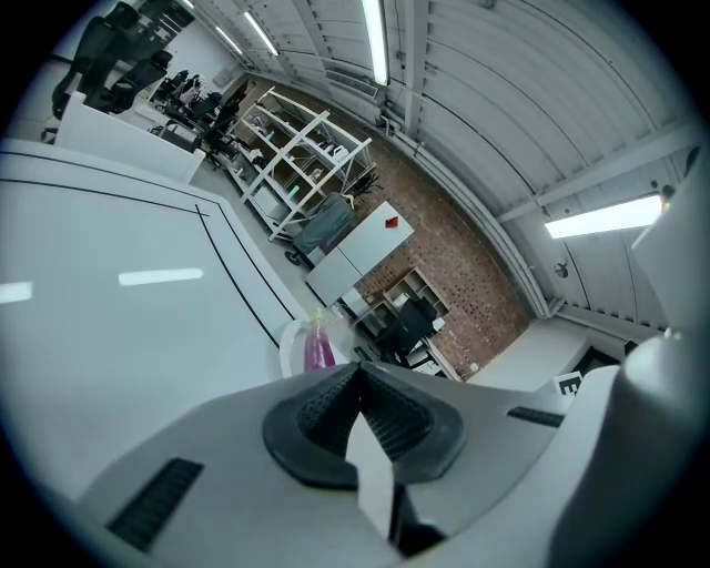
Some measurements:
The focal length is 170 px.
depth of the spot at 379,242
Report lengths in m. Answer: around 1.92 m
How far into the scene is the spot at 326,310, counting from the camera? Report lengths in m. Answer: around 2.09 m
Can you tell how far the spot at 256,287 is from the camera? Report lengths in m. Answer: around 0.28 m
dist the spot at 464,322 to the spot at 379,242? Report lengths in m. Answer: around 1.88 m
What depth does the camera see the spot at 287,256 at? Report lengths in m. Answer: around 2.27 m
The spot at 464,322: less than 1 m from camera? Answer: no
